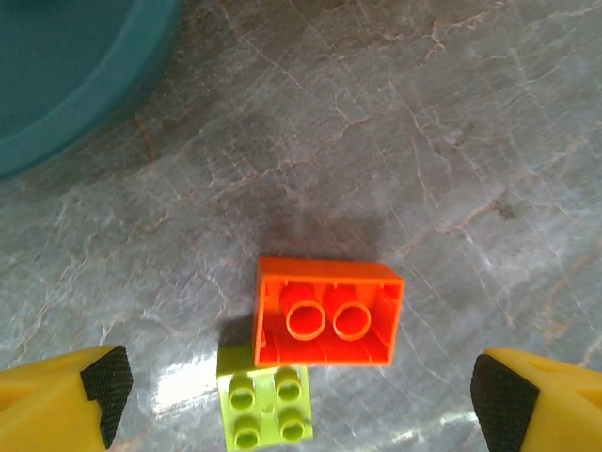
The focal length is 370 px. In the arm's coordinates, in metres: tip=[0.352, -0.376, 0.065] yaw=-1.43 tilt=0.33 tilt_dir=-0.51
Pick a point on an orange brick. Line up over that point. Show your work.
Orange brick: at (329, 312)
Going straight down, the gripper lands at: (283, 315)
Gap right in the image ≈ 0.016 m
Gap up in the image ≈ 0.000 m
Image right, in the arm's axes = (cos(yaw), sin(yaw)) = (cos(-1.43), sin(-1.43)) = (0.140, -0.990)
Image up, in the arm's axes = (-sin(yaw), cos(yaw)) = (0.990, 0.140)
Move = gap right * image right + gap up * image up = 0.016 * (0.140, -0.990) + 0.000 * (0.990, 0.140) = (0.002, -0.016) m
Goal = tip + move = (0.352, -0.376) + (0.002, -0.016) = (0.354, -0.392) m
Distance to move = sqrt(0.002^2 + (-0.016)^2) = 0.016 m
Lined up to begin with (within 0.02 m)? 0.016 < 0.02, so yes
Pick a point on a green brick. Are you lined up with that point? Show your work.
Green brick: at (265, 408)
Going straight down, the gripper lands at: (283, 315)
Gap right in the image ≈ -0.007 m
Gap up in the image ≈ -0.034 m
Image right, in the arm's axes = (cos(yaw), sin(yaw)) = (cos(-1.43), sin(-1.43)) = (0.140, -0.990)
Image up, in the arm's axes = (-sin(yaw), cos(yaw)) = (0.990, 0.140)
Move = gap right * image right + gap up * image up = -0.007 * (0.140, -0.990) + (-0.034) * (0.990, 0.140) = (-0.035, 0.002) m
Goal = tip + move = (0.352, -0.376) + (-0.035, 0.002) = (0.317, -0.374) m
Distance to move = sqrt((-0.035)^2 + 0.002^2) = 0.035 m
Lined up (within 0.02 m)? 0.035 >= 0.02, so no
